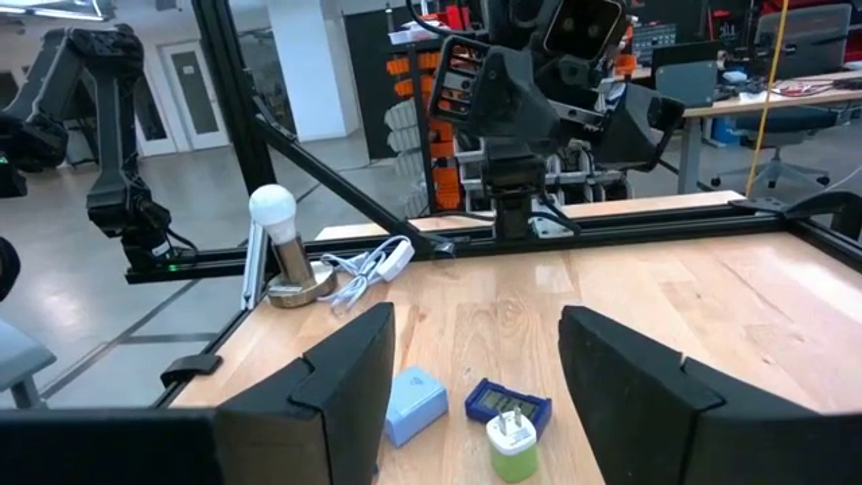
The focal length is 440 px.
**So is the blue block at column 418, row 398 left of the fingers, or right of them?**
Left

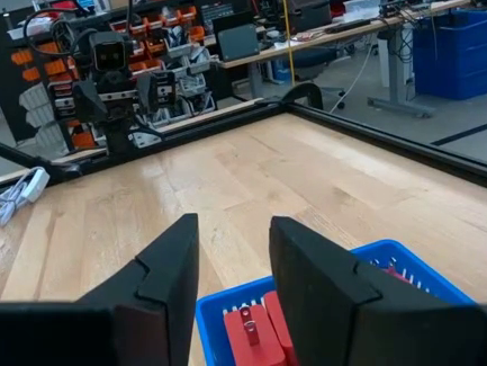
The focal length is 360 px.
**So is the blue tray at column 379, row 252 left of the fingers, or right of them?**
Right

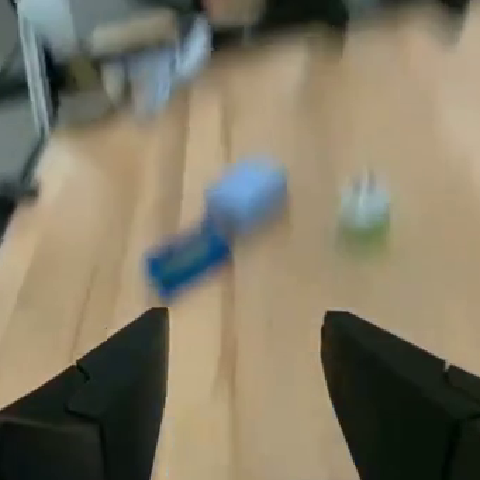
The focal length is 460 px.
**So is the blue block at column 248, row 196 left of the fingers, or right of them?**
Right

